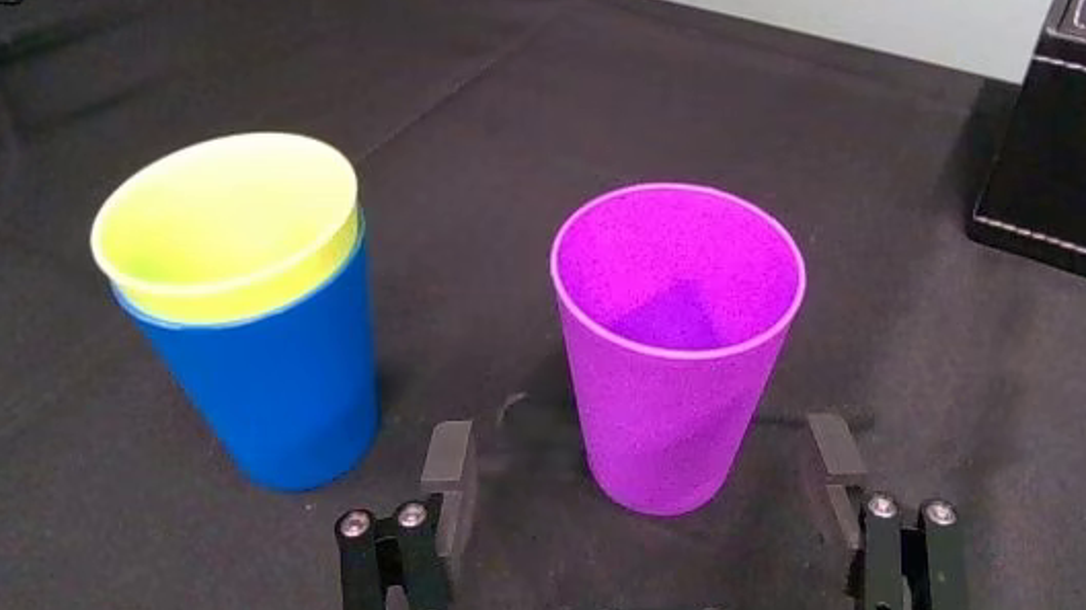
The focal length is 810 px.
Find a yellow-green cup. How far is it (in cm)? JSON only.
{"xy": [233, 220], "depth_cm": 23.4}
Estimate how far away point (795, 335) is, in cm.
29.3
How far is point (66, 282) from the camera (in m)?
0.315
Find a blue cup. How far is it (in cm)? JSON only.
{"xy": [274, 370], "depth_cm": 20.0}
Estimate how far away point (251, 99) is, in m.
0.426
